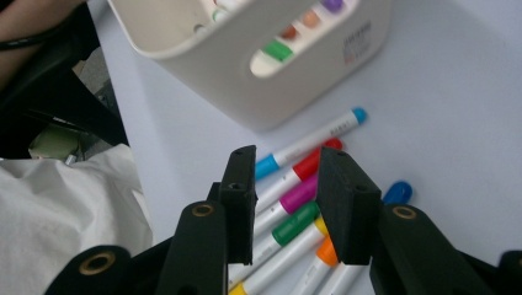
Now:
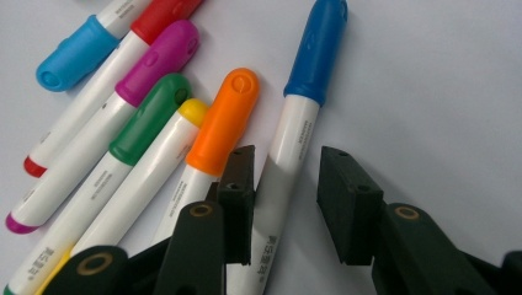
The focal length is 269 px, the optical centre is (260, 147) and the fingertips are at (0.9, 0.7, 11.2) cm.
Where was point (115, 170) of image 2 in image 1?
[273, 246]
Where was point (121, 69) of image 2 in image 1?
[283, 190]
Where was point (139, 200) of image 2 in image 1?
[284, 267]
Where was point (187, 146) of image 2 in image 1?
[316, 244]
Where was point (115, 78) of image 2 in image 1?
[278, 193]
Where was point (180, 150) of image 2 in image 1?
[312, 245]
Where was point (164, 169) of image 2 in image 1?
[300, 253]
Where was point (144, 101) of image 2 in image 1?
[296, 212]
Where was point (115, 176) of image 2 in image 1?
[272, 250]
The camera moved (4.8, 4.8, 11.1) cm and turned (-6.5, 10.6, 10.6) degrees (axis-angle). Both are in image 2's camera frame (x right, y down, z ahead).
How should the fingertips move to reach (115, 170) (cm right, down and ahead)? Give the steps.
In image 1: (273, 246)
Lens distortion: small
With the camera's turn undone = (273, 246) rotated by (6.5, -10.6, -10.6) degrees = (238, 213)
Parallax in x = 238 - 115 = 123 px
Pixels from centre = 238 - 260 = -22 px
Depth = (focal length * move right - pixels from centre * move ahead) / parallax = (269 * 4.8 - (-22) * 11.1) / 123 = (1291.2 - (-244.2)) / 123 = 1535.4 / 123 = 12.5 cm
Right of the camera = (x - centre x) * depth / focal length = (115 - 260) * 12.5 / 269 = -6.7 cm
Down from the camera = (y - centre y) * depth / focal length = (170 - 147) * 12.5 / 269 = 1.1 cm
From the fingertips = (right, down, depth) - fingertips = (-6.7, 1.1, 12.5) - (0.9, 0.7, 11.2) = (-7.6, 0.4, 1.3) cm
Between the fingers? no
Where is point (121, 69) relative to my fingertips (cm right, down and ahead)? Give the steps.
In image 1: (283, 190)
Lens distortion: small
With the camera's turn undone = (283, 190) rotated by (6.5, -10.6, -10.6) degrees = (238, 159)
Parallax in x = 238 - 121 = 117 px
Pixels from centre = 238 - 260 = -22 px
Depth = (focal length * move right - pixels from centre * move ahead) / parallax = (269 * 4.8 - (-22) * 11.1) / 117 = (1291.2 - (-244.2)) / 117 = 1535.4 / 117 = 13.1 cm
Right of the camera = (x - centre x) * depth / focal length = (121 - 260) * 13.1 / 269 = -6.8 cm
Down from the camera = (y - centre y) * depth / focal length = (69 - 147) * 13.1 / 269 = -3.8 cm
From the fingertips = (right, down, depth) - fingertips = (-6.8, -3.8, 13.1) - (0.9, 0.7, 11.2) = (-7.7, -4.5, 1.9) cm
Between the fingers? no
